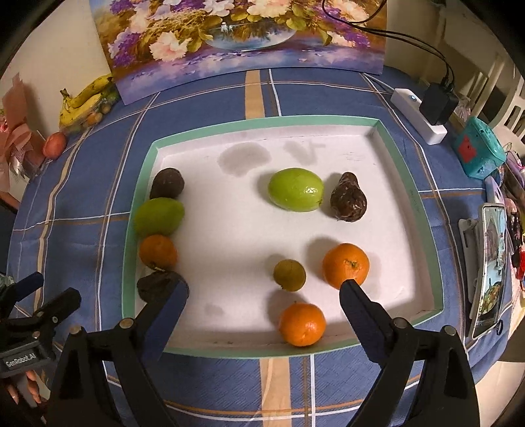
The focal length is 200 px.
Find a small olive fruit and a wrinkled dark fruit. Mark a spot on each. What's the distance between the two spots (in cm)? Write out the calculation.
Small olive fruit: pixel (289, 275), depth ≈ 15.0 cm
Wrinkled dark fruit: pixel (154, 285), depth ≈ 14.7 cm
Gap in the image plane ≈ 11.3 cm
Depth gap = 15.0 - 14.7 = 0.3 cm
Straight-line distance = √(gap in the image plane² + depth gap²) = √(11.3² + 0.3²) = 11.3 cm
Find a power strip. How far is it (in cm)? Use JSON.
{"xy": [417, 115], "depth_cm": 21.4}
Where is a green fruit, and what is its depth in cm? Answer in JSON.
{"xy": [159, 216], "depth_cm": 16.9}
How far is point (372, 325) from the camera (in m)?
0.069
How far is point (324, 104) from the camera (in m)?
0.246
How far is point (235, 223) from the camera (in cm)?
19.2
